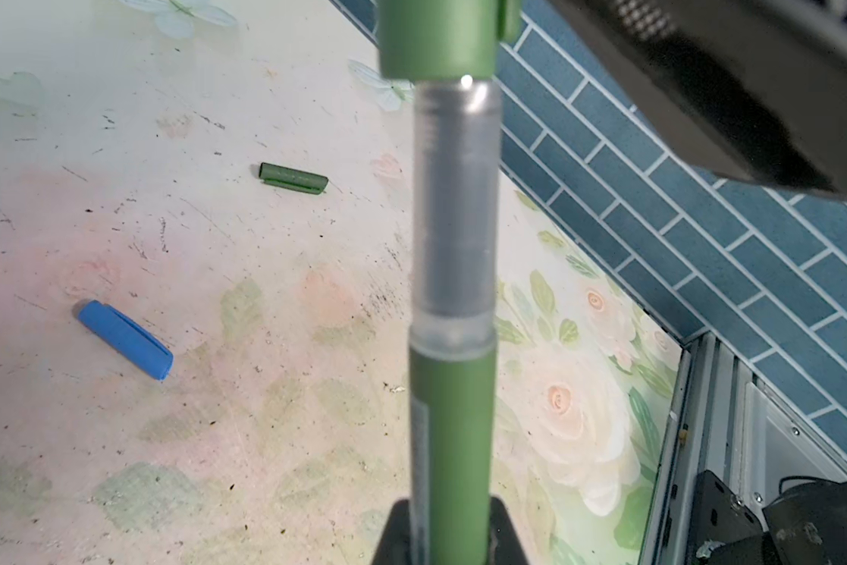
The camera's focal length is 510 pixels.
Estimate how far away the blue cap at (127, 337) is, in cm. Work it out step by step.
Actual size ≈ 6.2 cm
Endpoints: (82, 303), (170, 370)
Size in pixels = √((170 − 82)² + (370 − 303)²) = 111 px
Distance = focal length × actual size / size in pixels = 510 × 6.2 / 111 = 28.5 cm
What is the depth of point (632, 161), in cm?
62.3
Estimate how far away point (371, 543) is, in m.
0.306
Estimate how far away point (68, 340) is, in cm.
28.8
